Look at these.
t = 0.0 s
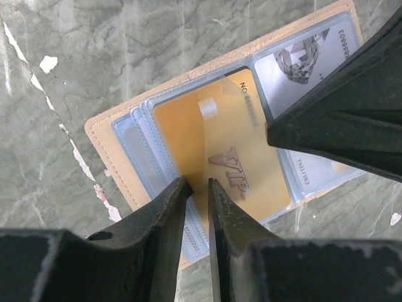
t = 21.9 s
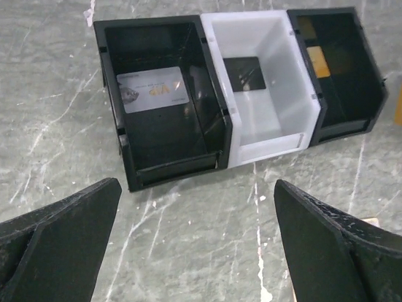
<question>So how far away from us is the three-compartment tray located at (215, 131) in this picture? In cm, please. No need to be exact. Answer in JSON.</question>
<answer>{"result_cm": 34}</answer>
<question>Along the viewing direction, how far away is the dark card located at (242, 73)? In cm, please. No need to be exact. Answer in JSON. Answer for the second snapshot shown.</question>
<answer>{"result_cm": 42}</answer>
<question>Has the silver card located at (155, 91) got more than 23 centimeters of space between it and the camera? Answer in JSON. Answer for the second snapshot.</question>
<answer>{"result": true}</answer>
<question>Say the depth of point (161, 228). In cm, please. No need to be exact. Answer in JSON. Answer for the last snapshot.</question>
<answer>{"result_cm": 34}</answer>
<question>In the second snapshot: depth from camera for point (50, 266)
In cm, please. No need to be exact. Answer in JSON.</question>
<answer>{"result_cm": 9}</answer>
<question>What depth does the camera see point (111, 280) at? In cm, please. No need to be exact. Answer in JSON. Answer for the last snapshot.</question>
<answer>{"result_cm": 32}</answer>
